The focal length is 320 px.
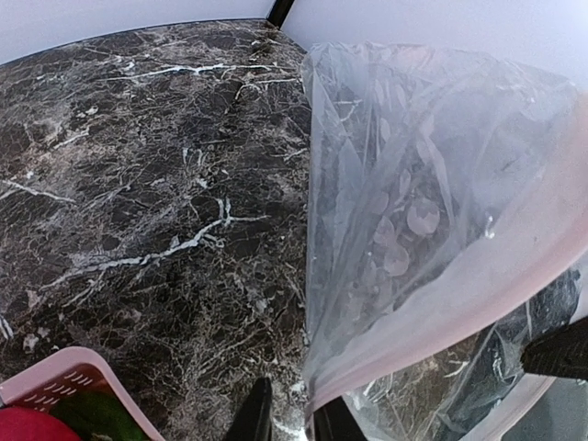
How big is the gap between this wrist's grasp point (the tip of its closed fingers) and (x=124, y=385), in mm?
174

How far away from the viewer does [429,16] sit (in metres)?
0.465

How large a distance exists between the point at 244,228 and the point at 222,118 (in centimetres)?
15.7

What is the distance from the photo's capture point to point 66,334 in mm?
192

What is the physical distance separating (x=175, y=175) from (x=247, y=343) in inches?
7.07

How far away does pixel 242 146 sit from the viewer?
367 mm

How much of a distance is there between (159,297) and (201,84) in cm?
29.9

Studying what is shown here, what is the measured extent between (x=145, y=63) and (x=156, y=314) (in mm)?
344

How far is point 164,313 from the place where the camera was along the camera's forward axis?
0.776 ft

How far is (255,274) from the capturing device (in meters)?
0.290

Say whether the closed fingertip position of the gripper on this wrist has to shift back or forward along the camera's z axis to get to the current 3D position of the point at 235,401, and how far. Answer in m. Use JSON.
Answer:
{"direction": "forward", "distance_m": 0.129}

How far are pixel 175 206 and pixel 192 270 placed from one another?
67mm

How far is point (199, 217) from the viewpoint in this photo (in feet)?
0.972

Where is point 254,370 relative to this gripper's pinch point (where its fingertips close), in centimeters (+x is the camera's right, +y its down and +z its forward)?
(-2.8, 7.0, 15.0)

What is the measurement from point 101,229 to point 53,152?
0.108 meters

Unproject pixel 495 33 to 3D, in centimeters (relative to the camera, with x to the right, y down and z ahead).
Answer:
(36.9, -33.1, 40.0)

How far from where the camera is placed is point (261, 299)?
0.279m

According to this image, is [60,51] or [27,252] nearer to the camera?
[27,252]

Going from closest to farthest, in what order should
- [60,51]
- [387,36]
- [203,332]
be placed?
[203,332]
[60,51]
[387,36]

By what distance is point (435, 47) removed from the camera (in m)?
0.488

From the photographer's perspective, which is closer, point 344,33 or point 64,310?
point 64,310

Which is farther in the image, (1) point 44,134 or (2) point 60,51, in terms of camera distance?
(2) point 60,51

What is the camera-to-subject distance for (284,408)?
23.4 cm

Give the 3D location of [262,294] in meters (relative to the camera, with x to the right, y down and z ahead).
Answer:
(-0.022, 0.066, 0.282)

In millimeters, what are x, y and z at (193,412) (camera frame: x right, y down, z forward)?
(-71, 146, 204)

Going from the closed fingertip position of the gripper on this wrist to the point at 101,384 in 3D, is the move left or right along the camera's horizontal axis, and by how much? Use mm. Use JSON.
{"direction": "left", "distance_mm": 120}

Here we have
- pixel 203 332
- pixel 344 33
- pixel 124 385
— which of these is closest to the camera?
pixel 124 385
